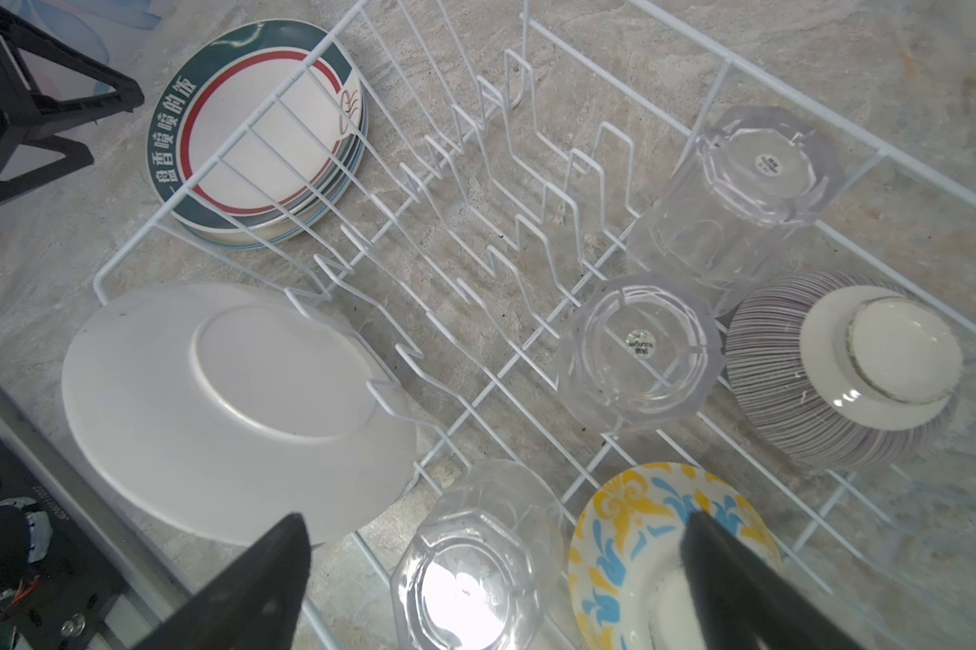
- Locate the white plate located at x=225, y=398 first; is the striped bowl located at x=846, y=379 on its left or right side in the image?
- right
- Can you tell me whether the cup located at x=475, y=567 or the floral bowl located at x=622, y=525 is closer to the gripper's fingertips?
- the cup
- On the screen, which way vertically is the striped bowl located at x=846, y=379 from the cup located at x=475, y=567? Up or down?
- up
